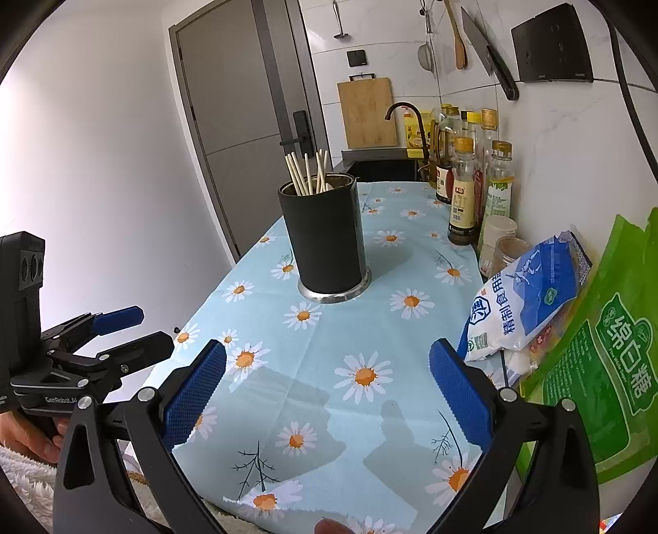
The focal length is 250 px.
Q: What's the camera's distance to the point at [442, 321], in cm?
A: 30.2
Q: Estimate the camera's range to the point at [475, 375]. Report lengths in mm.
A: 75
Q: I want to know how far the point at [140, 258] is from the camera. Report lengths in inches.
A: 46.0
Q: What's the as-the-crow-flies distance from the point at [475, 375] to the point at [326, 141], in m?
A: 1.367
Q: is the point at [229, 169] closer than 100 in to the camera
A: yes
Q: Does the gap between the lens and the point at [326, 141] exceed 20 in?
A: yes
